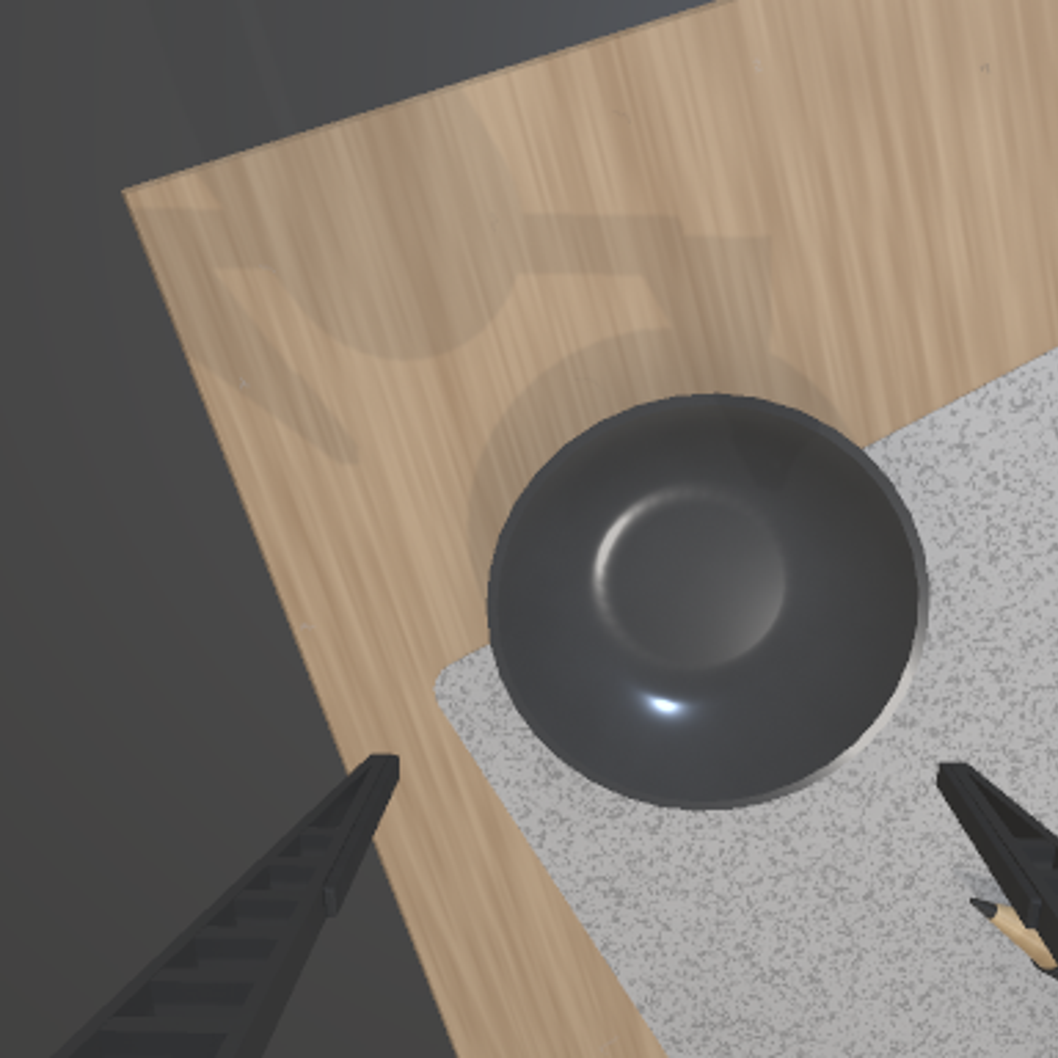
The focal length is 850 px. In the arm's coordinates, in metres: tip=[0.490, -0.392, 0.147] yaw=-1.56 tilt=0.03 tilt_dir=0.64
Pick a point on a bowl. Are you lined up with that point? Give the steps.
Bowl: pixel (709, 602)
Going straight down, the gripper lands at: (657, 616)
Gap right in the picture: about 0.015 m
Gap up in the picture: about 0.005 m
Picture right, in the arm's axes = (cos(yaw), sin(yaw)) = (cos(-1.56), sin(-1.56)) = (0.011, -1.000)
Picture up, in the arm's axes = (-sin(yaw), cos(yaw)) = (1.000, 0.011)
Move = gap right * picture right + gap up * picture up = 0.015 * (0.011, -1.000) + 0.005 * (1.000, 0.011) = (0.005, -0.015) m
Goal = tip + move = (0.490, -0.392) + (0.005, -0.015) = (0.495, -0.407) m
Length of the move = sqrt(0.005^2 + (-0.015)^2) = 0.016 m
Lined up (within 0.02 m)? 0.016 < 0.02, so yes
